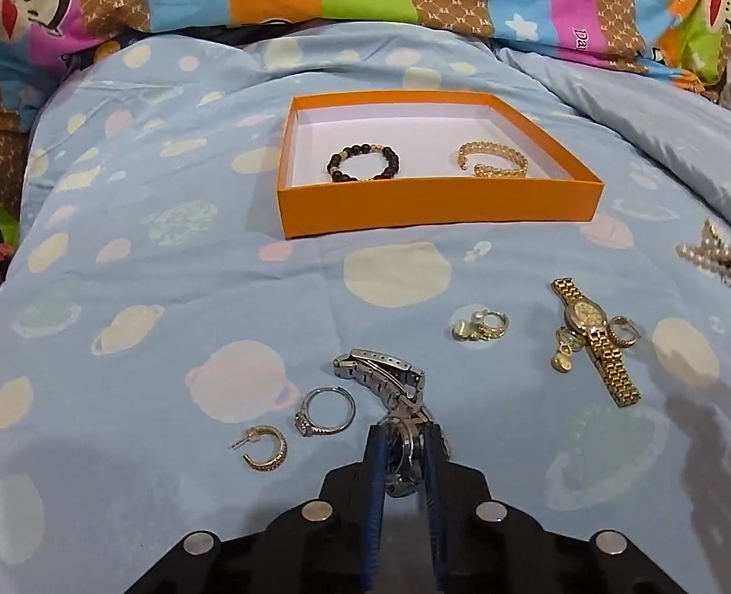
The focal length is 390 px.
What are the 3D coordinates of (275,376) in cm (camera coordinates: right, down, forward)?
(-3.8, 3.2, 15.8)

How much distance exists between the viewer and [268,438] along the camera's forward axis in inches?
5.43

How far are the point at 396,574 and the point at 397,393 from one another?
6.7 centimetres

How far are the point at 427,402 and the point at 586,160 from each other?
1.011ft

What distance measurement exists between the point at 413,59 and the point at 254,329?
47.1 cm

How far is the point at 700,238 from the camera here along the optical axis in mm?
233

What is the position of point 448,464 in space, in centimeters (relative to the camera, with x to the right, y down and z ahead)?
(2.1, 4.3, 9.2)

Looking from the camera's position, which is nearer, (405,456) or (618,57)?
(405,456)

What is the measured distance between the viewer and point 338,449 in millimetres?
134

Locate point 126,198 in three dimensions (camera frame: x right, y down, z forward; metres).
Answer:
(-0.206, -0.088, 0.285)

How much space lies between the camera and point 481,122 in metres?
0.37

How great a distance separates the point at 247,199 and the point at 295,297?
0.11 meters

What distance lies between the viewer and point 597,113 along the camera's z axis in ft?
1.33

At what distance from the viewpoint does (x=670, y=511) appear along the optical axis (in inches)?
3.97

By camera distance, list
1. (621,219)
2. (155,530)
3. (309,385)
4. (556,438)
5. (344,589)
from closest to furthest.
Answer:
(344,589)
(155,530)
(556,438)
(309,385)
(621,219)

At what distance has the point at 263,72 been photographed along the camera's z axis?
1.419 feet

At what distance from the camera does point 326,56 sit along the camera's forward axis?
492 millimetres

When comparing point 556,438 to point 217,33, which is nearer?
point 556,438

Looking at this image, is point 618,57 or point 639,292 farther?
point 618,57

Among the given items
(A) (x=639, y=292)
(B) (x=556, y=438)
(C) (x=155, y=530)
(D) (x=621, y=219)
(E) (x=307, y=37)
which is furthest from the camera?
(E) (x=307, y=37)

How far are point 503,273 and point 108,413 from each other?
208 mm

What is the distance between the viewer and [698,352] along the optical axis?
154 millimetres

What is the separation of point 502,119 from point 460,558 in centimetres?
38.4
